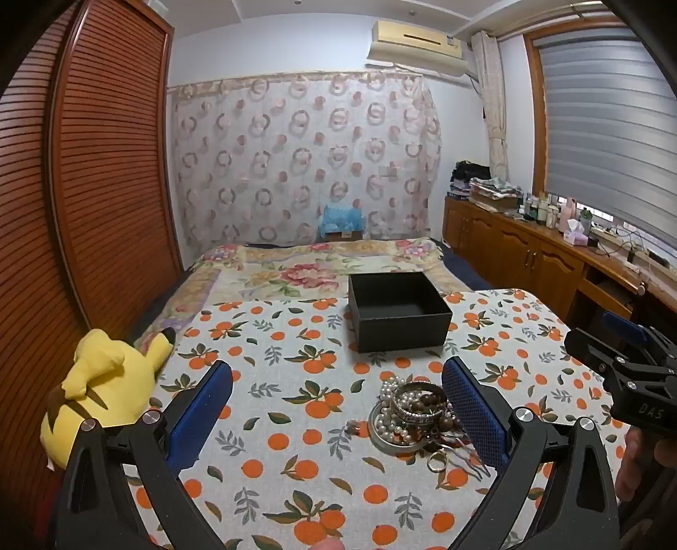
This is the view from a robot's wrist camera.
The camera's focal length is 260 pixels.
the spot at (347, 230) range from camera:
2086 mm
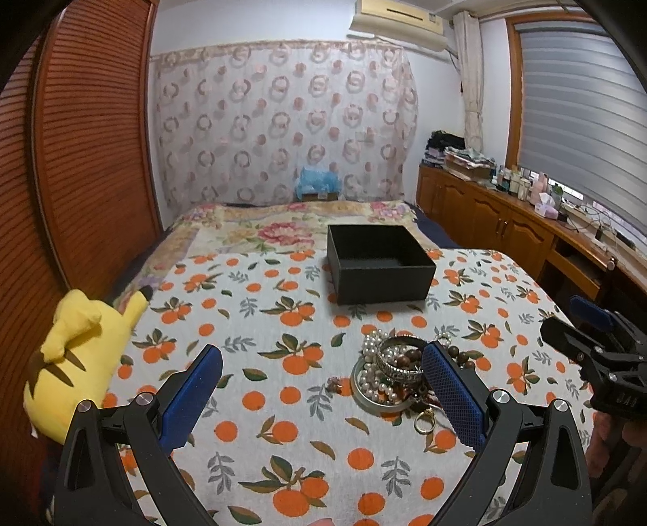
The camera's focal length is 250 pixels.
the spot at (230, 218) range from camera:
1302 mm
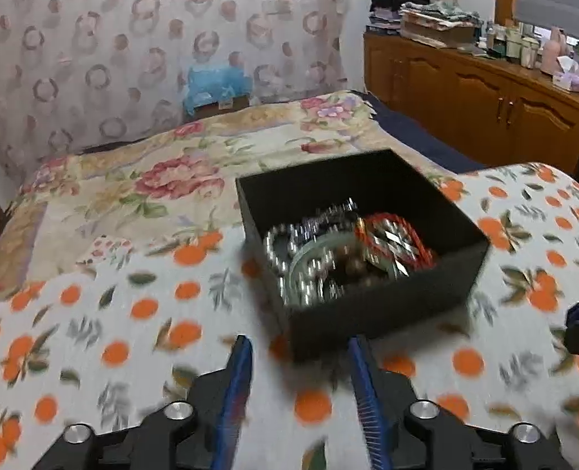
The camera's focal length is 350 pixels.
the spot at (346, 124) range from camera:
1220 mm
